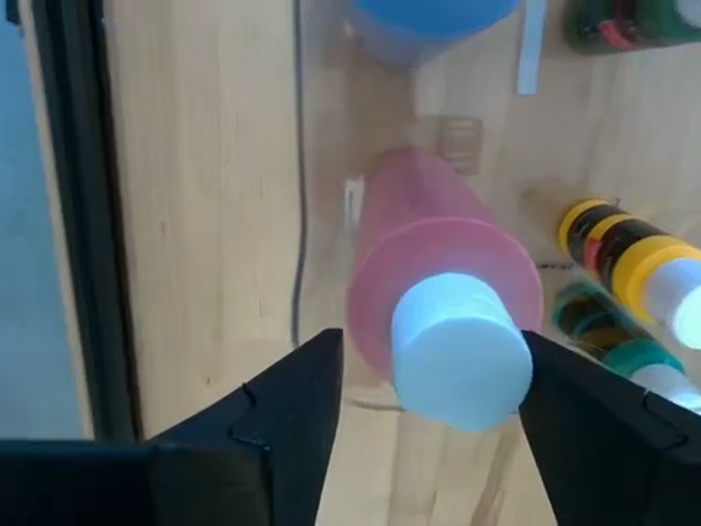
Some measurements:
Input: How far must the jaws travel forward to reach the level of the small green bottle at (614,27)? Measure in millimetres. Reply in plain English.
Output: Along the gripper's pointing direction, the small green bottle at (614,27) lies ahead of the fingertips by 99 millimetres.
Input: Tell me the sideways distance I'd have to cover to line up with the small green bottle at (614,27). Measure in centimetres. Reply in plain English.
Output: The left/right displacement of the small green bottle at (614,27) relative to the tool tip is 7.6 centimetres to the right.
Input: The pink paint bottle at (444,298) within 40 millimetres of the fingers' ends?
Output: Yep
